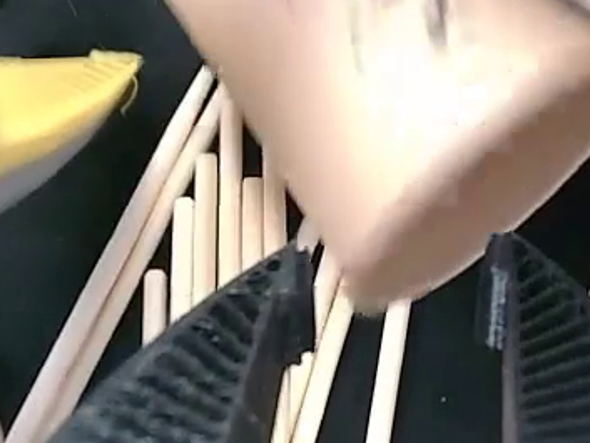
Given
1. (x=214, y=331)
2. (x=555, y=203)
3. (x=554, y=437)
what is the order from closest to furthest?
(x=554, y=437), (x=214, y=331), (x=555, y=203)

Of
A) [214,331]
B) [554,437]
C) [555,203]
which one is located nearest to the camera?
[554,437]

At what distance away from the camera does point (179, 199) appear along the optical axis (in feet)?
0.64

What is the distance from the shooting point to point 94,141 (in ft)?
0.68

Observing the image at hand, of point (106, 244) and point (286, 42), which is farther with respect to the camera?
point (106, 244)

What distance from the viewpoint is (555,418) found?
9.1 centimetres

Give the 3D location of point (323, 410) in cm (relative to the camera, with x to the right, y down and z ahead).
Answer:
(0.7, 4.6, 18.9)

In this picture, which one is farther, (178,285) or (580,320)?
(178,285)

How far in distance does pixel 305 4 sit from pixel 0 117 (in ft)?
0.20

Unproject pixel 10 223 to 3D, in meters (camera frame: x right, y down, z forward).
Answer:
(-0.074, 0.000, 0.207)

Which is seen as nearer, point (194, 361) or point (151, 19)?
point (194, 361)

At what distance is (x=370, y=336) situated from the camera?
19.0 cm

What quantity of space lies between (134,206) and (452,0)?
0.10 m

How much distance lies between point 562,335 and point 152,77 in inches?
5.42

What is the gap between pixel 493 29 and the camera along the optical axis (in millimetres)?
122

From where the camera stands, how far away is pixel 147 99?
206mm

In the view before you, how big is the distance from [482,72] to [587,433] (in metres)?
0.06

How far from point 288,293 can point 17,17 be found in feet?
0.45

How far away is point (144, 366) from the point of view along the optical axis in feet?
0.34

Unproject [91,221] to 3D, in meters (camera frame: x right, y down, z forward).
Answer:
(-0.053, 0.000, 0.204)

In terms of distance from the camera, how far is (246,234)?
0.623 feet

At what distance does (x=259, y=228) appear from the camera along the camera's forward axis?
190 mm
